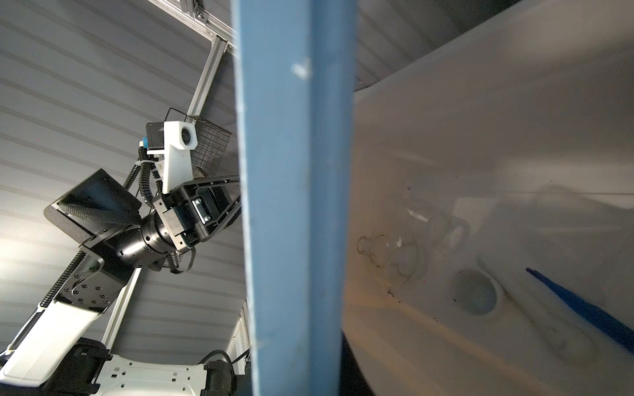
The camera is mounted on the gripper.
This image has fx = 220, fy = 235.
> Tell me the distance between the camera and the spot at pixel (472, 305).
Around 240 millimetres
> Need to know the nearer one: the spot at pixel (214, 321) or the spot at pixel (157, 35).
The spot at pixel (157, 35)
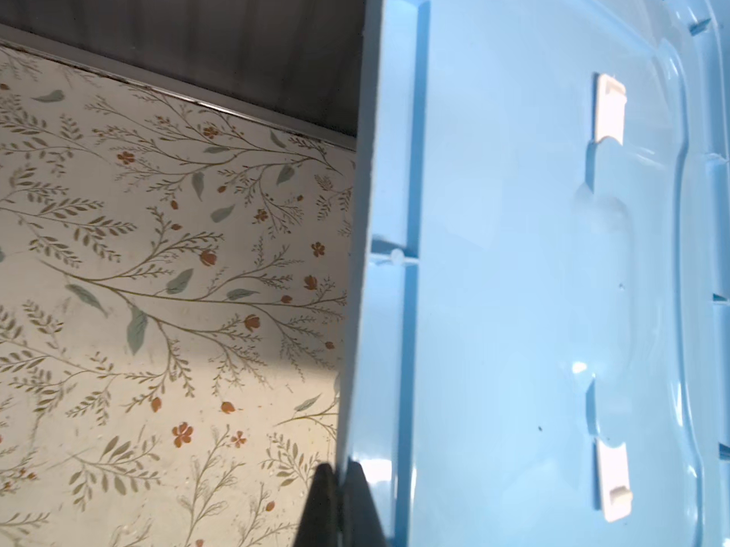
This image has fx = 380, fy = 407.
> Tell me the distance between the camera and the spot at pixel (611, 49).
Around 177 millimetres
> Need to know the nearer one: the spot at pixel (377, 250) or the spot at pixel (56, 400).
The spot at pixel (377, 250)
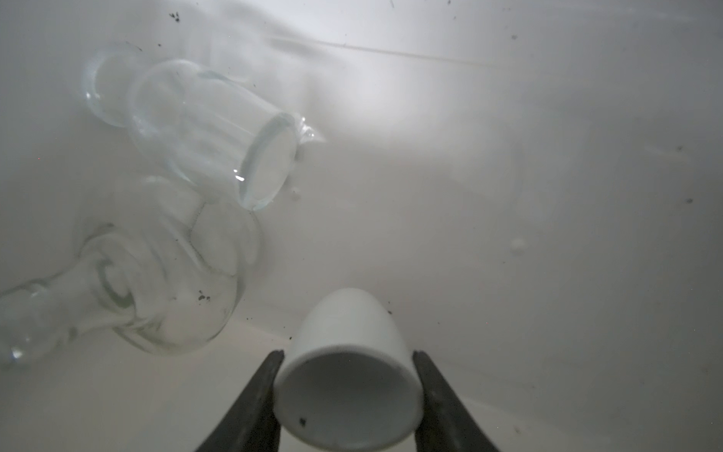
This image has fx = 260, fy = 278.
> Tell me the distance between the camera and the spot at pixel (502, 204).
Around 120 millimetres
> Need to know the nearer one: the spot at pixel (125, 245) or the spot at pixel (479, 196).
The spot at pixel (125, 245)
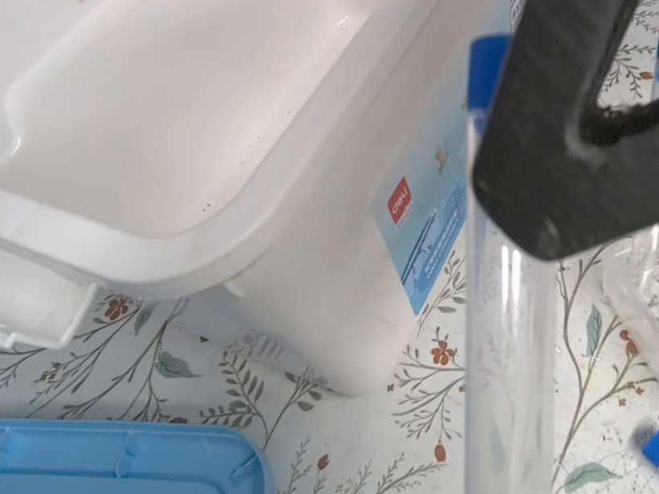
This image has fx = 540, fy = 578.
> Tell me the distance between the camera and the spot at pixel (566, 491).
Around 237 millimetres
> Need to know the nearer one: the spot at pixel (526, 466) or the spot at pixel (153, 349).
The spot at pixel (526, 466)
